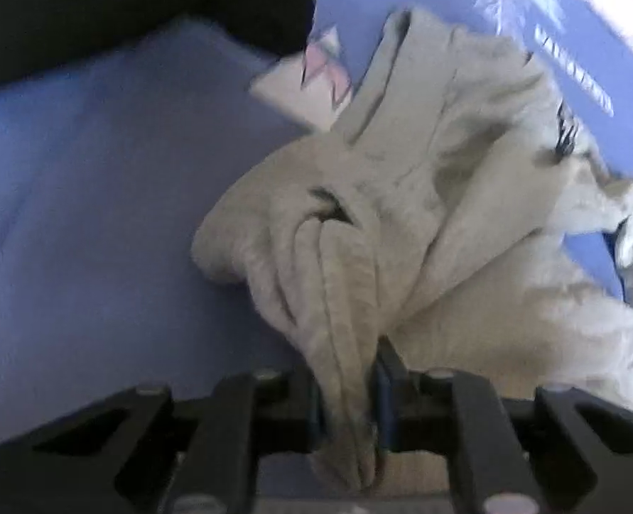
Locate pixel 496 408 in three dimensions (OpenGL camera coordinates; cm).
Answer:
(3.1, -2.7, -8.7)

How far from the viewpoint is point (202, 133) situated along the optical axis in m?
0.229

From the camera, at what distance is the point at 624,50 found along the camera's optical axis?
766mm

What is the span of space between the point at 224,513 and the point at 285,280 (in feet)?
0.313

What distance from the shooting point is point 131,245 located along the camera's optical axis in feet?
0.625

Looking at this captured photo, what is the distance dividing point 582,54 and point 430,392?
2.177ft

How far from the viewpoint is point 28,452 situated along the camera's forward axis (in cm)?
6.9

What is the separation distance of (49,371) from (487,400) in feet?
0.445

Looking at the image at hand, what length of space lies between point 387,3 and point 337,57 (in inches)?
3.99

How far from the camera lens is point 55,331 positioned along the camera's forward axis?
0.162m

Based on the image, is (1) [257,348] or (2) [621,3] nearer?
(1) [257,348]

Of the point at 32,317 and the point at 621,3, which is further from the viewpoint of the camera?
the point at 621,3

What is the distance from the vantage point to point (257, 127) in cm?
24.9

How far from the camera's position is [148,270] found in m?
0.191

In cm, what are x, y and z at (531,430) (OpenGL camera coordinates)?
(3.9, -3.3, -8.9)

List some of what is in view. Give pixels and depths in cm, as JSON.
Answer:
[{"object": "blue printed bedsheet", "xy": [20, 201], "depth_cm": 17.1}]

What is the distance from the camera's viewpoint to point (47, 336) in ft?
0.525
